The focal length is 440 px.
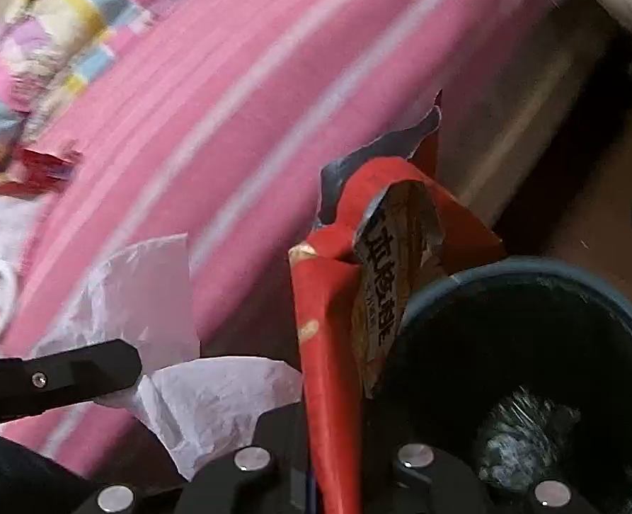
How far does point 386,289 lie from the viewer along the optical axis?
111 millimetres

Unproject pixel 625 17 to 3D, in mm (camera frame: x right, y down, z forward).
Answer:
(268, -213, 266)

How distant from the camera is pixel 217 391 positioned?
0.508ft

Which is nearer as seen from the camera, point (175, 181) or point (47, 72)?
point (175, 181)

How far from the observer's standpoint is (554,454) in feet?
1.44

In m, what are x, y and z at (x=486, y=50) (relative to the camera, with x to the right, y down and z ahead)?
(0.172, -0.213, 0.387)

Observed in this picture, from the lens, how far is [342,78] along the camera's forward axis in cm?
34.8

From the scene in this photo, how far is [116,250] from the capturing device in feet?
1.10

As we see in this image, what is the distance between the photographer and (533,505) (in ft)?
0.20

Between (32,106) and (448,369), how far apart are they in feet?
2.78

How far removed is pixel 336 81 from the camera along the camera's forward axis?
0.35 meters

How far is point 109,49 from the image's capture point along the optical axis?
26.55 inches

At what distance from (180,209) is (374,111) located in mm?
178

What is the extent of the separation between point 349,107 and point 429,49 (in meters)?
0.10

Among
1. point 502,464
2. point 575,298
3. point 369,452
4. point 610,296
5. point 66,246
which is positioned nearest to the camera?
point 369,452

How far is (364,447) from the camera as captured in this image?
8.5 cm

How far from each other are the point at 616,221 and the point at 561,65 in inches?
10.89

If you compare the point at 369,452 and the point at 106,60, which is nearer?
the point at 369,452

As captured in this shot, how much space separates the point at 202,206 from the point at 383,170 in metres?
0.26

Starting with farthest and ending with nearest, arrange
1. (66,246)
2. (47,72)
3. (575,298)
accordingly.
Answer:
1. (47,72)
2. (66,246)
3. (575,298)

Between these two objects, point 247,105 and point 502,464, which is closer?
point 247,105

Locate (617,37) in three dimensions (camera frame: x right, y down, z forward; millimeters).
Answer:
(554, -415, 590)

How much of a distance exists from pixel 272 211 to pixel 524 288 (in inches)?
8.85
